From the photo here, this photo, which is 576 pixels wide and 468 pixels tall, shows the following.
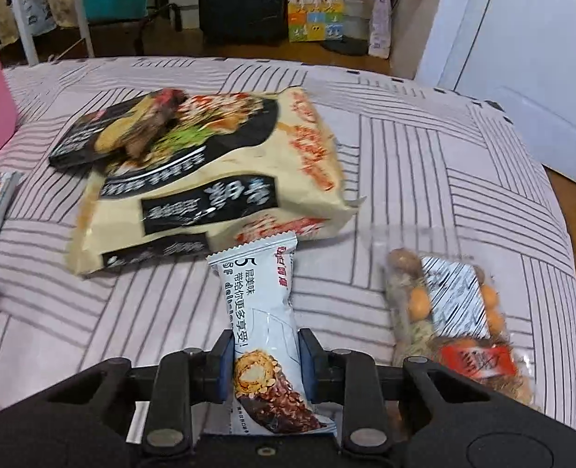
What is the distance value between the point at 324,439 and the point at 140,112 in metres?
0.212

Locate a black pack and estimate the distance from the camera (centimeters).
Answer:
[109,134], 19.6 centimeters

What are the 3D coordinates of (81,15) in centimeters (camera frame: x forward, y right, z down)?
(95.3, -76.3, -86.0)

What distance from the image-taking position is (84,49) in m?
1.061

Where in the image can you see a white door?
(548, 55)

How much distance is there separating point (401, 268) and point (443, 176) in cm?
12.2

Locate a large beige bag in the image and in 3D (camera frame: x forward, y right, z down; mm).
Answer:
(224,190), at (181, -33, -23)

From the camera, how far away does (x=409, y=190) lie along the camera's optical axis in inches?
9.72

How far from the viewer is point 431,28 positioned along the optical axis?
0.897 m

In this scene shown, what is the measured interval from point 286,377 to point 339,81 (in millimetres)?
336

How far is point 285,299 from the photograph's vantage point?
13.9 centimetres

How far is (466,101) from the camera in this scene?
38.3 cm

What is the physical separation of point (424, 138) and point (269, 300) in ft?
0.778

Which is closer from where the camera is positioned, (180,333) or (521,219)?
(180,333)

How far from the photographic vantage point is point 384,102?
1.096 feet

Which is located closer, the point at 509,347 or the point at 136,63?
the point at 509,347

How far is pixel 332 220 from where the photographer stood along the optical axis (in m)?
0.192

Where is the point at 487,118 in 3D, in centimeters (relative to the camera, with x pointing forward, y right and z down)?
(36.5, 25.1, -14.8)

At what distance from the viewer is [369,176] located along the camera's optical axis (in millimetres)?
252

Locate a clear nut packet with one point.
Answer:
[451, 310]

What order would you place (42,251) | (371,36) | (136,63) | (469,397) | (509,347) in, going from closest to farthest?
(469,397)
(509,347)
(42,251)
(136,63)
(371,36)
